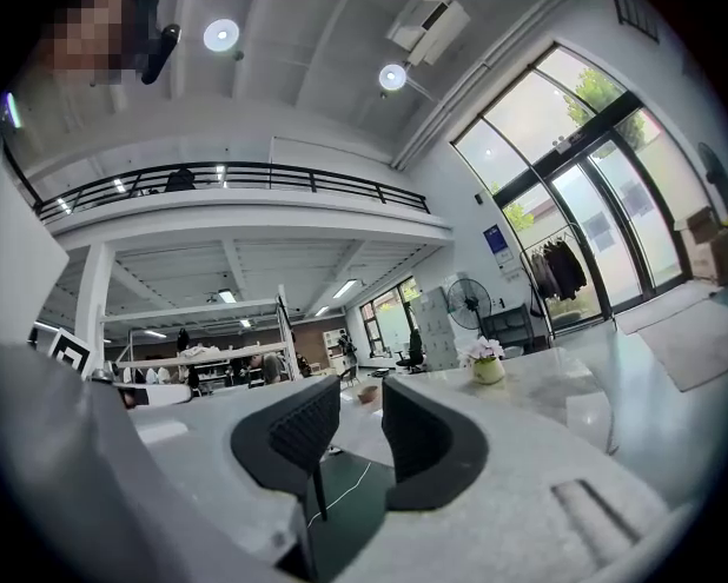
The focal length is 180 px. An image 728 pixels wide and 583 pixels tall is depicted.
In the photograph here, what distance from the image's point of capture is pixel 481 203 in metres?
2.843

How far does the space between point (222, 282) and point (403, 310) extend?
467.5 cm

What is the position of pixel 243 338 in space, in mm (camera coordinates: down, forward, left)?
(1560, 5089, 3959)

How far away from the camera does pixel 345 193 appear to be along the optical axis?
2.802m

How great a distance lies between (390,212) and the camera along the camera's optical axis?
101.67 inches

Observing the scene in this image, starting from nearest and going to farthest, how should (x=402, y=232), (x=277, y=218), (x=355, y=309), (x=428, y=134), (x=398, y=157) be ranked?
(x=277, y=218)
(x=402, y=232)
(x=428, y=134)
(x=398, y=157)
(x=355, y=309)

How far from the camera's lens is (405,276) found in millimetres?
5025

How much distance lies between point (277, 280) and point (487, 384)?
152.31 inches

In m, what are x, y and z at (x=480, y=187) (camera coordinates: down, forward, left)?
(-2.001, 2.829, -2.257)

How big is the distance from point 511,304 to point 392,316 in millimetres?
3604

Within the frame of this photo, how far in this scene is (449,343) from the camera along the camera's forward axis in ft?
10.809

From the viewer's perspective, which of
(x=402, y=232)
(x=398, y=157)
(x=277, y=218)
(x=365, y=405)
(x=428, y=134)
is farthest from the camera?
(x=398, y=157)

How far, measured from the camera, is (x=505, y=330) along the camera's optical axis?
8.520 feet

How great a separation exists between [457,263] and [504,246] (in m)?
1.000

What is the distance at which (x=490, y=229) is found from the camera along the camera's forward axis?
280.2 cm

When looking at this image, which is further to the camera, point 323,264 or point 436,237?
point 323,264

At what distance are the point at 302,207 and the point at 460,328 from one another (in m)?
3.226

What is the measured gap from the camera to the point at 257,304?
1519 mm

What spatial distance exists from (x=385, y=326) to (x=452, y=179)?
4685 mm

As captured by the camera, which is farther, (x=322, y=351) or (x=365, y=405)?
(x=322, y=351)

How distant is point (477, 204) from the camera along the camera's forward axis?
2.925m

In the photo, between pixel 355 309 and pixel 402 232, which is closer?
pixel 402 232

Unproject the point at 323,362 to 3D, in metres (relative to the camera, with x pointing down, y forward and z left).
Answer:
(2.272, 5.419, 1.296)
